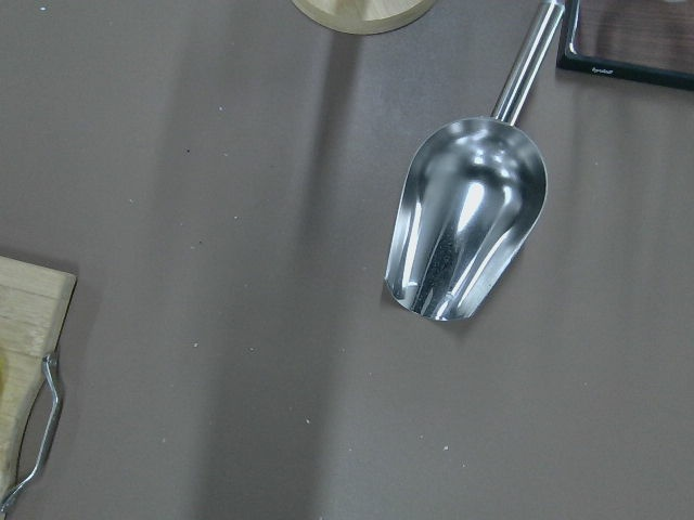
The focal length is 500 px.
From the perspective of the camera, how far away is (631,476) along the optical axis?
360 millimetres

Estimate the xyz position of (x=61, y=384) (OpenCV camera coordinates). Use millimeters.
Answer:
(-219, 96, 382)

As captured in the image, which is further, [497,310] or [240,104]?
[240,104]

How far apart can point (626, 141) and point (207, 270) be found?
1.126 ft

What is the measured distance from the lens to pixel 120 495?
0.370 metres

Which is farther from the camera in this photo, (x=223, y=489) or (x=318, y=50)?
(x=318, y=50)

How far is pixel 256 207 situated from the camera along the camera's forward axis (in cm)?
39.7

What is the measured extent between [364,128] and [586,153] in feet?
0.573

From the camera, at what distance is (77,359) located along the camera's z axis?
0.385 meters

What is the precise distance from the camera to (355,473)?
367 millimetres

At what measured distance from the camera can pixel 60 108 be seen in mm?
413

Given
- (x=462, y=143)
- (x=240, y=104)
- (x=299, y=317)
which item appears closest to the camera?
(x=462, y=143)

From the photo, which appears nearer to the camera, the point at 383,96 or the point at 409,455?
the point at 409,455

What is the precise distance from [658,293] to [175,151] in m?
0.391

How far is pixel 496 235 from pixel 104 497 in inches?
13.61

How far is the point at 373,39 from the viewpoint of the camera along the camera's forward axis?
0.413 meters

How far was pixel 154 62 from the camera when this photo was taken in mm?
416

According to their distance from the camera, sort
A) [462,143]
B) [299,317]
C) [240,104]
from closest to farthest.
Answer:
[462,143], [299,317], [240,104]

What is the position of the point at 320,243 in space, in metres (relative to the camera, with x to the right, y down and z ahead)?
(-0.022, -0.012, 0.391)

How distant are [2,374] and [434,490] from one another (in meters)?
0.327

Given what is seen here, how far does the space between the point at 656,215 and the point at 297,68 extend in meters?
0.305

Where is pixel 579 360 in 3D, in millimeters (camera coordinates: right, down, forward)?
(172, 76, 372)

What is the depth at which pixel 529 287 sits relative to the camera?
14.98 inches
